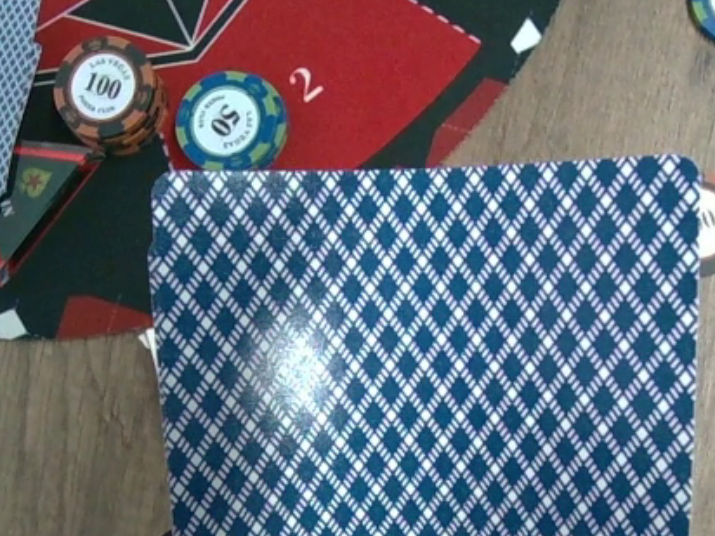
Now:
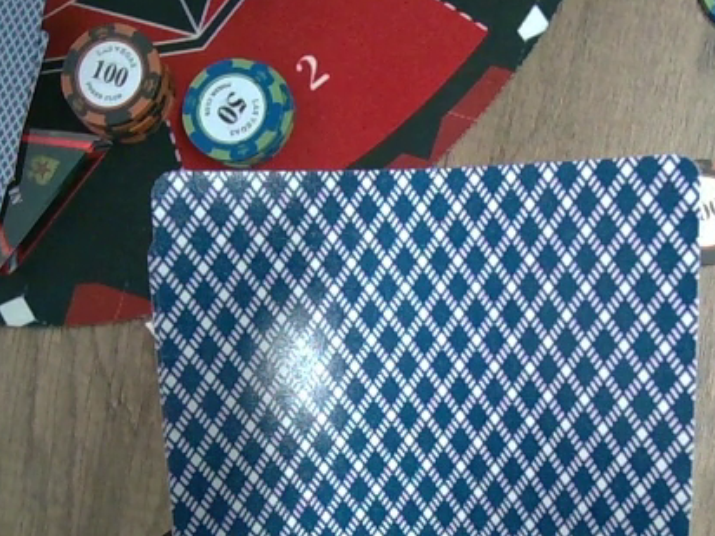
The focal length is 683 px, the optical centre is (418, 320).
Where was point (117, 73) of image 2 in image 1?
[110, 86]
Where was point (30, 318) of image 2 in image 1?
[21, 331]
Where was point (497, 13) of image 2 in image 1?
[490, 25]
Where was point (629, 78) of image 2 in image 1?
[621, 91]
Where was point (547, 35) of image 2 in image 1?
[540, 48]
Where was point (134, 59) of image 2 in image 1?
[127, 72]
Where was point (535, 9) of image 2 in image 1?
[528, 22]
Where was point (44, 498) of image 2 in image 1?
[35, 513]
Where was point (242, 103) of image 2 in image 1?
[235, 115]
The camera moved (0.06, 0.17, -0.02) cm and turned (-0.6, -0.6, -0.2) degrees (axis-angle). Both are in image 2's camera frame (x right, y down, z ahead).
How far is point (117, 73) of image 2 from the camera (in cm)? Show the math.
Same point in image 1: (110, 86)
Lens distortion: small
Without the rotation = (110, 86) rotated by (0.6, 0.6, 0.2) degrees = (118, 78)
Disparity in y = 78 - 73 = 5 px, too small to triangulate
Depth: about 25.7 cm
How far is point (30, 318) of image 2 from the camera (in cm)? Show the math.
Same point in image 1: (21, 331)
Lens distortion: small
Without the rotation = (21, 331) rotated by (0.6, 0.6, 0.2) degrees = (31, 322)
Disparity in y = 322 - 318 = 4 px, too small to triangulate
Depth: about 27.8 cm
